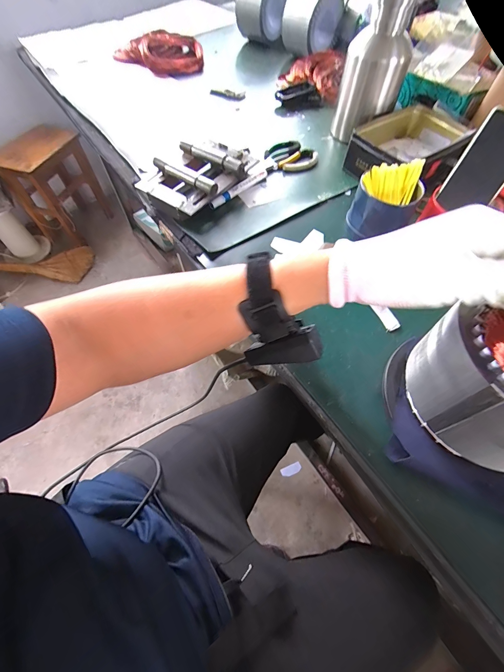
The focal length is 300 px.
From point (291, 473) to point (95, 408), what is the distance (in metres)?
0.770

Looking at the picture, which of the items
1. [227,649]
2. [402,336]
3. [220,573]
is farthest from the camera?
[402,336]

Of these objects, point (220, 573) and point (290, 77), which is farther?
point (290, 77)

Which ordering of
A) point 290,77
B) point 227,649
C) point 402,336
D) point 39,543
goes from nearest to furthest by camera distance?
1. point 39,543
2. point 227,649
3. point 402,336
4. point 290,77

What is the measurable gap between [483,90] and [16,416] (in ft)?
3.406

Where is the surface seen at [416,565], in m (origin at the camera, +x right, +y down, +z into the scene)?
(0.262, 0.366, 0.474)

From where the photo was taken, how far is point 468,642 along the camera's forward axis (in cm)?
73.7

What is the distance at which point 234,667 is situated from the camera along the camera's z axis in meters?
0.300

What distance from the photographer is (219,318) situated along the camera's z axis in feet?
0.811

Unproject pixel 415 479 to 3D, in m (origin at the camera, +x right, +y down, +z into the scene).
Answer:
(0.173, 0.151, 0.314)

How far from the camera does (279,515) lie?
3.072 feet

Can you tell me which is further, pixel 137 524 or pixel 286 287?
pixel 137 524

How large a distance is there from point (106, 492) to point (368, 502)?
882 mm

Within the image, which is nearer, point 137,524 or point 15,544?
point 15,544

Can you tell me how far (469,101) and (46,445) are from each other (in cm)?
163.2

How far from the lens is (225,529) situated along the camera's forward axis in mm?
406

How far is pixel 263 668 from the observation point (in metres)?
0.319

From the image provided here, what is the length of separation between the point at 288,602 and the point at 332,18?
1396 millimetres

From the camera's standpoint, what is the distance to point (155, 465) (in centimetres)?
42.7

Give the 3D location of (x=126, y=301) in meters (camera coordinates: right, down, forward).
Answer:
(-0.106, -0.029, 0.251)

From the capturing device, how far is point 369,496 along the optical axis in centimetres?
97.9

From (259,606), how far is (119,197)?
5.446 ft

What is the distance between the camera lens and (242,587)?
35.1cm
